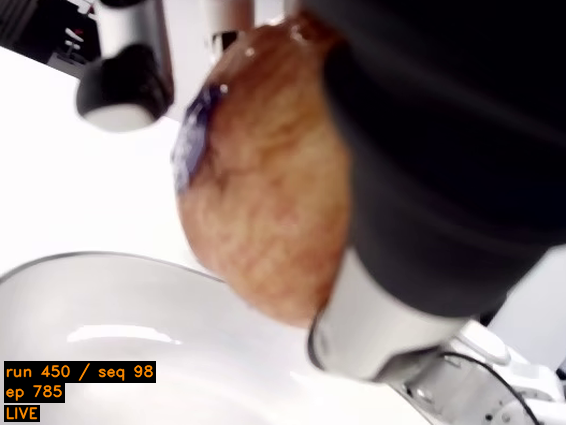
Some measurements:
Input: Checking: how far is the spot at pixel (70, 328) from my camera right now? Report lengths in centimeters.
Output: 12.5 cm
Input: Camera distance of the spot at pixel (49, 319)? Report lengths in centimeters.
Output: 11.7 cm
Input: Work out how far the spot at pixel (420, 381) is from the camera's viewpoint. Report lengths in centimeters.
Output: 21.7 cm
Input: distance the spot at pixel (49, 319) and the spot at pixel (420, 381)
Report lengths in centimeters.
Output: 18.3 cm
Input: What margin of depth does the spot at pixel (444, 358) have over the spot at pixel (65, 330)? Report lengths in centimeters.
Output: 9.0 cm
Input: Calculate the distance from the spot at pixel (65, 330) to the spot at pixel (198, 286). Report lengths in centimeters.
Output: 5.8 cm
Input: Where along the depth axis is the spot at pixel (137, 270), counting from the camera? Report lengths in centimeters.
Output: 15.1 cm
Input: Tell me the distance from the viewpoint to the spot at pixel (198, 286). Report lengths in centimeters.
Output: 16.9 cm
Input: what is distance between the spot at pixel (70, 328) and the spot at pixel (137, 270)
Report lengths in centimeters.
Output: 3.5 cm
